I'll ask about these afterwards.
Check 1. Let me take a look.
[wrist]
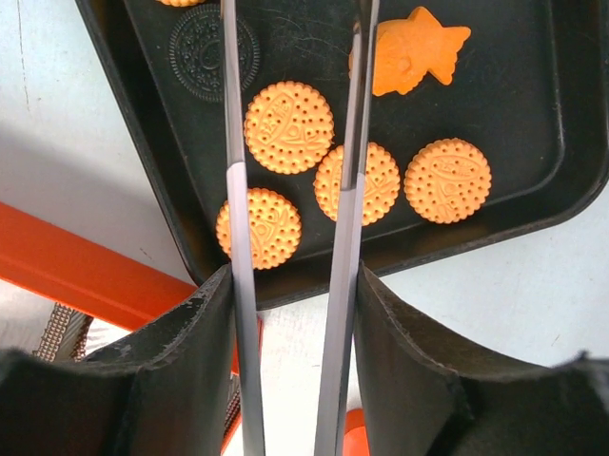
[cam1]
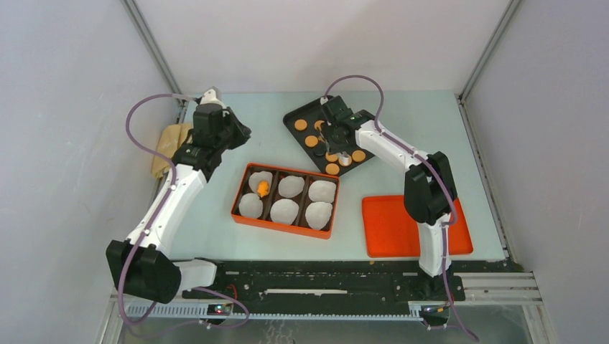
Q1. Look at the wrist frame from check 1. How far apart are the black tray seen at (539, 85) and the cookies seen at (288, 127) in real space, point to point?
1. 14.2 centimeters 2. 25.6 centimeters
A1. 1

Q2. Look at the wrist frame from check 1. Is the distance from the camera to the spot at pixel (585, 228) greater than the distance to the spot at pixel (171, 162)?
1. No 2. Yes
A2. 2

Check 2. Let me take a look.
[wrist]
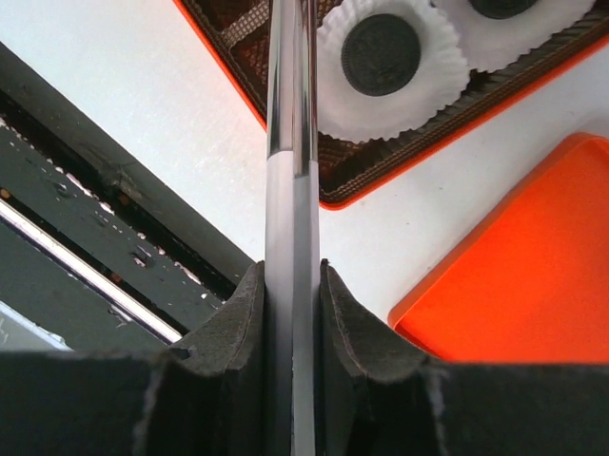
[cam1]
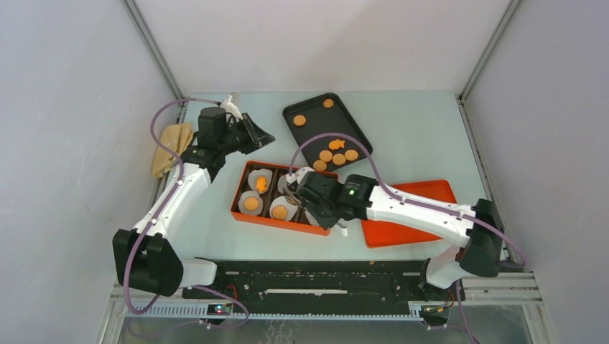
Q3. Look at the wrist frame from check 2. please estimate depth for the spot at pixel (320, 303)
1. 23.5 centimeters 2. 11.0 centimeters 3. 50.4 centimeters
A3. 2

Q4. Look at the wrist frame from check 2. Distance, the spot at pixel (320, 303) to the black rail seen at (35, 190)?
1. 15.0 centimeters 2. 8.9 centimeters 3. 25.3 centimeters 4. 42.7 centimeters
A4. 3

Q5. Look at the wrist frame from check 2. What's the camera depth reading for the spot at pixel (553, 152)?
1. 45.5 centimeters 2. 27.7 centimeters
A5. 2

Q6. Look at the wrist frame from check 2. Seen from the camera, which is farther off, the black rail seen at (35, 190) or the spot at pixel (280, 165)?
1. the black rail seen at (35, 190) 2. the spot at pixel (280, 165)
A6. 1

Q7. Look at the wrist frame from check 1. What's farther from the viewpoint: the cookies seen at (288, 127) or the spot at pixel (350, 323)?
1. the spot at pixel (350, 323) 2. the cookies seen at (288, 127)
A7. 2

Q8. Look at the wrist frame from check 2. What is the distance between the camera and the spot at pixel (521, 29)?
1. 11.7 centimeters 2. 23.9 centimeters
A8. 2

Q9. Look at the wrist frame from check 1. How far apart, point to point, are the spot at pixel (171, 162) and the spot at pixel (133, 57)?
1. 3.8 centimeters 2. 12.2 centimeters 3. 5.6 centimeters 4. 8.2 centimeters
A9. 3

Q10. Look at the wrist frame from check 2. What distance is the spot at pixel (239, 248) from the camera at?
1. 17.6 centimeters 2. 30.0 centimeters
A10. 2

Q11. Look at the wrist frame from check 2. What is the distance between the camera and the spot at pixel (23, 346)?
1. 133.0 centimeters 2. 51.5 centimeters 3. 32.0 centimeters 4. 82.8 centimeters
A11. 3

